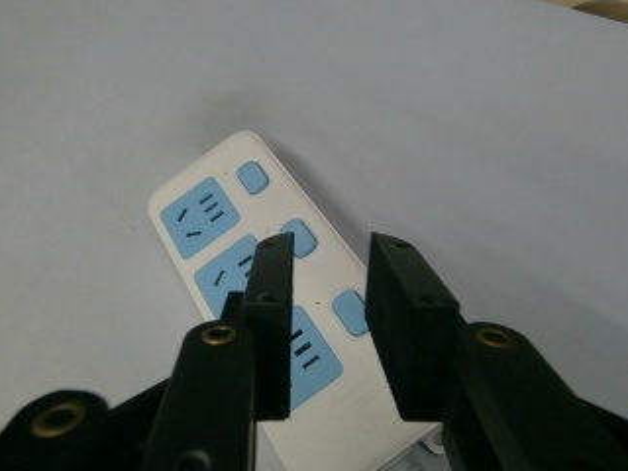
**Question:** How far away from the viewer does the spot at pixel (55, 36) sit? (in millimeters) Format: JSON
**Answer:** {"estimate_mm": 348}

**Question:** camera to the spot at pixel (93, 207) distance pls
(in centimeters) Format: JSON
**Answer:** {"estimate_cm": 26.4}

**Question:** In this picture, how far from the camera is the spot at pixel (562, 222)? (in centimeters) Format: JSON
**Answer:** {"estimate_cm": 19.4}

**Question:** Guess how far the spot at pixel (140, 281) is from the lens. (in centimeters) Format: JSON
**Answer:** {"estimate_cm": 23.4}

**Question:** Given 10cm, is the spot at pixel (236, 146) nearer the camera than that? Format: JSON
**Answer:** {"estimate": false}

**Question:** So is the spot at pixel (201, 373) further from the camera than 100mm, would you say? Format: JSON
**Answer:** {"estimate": false}

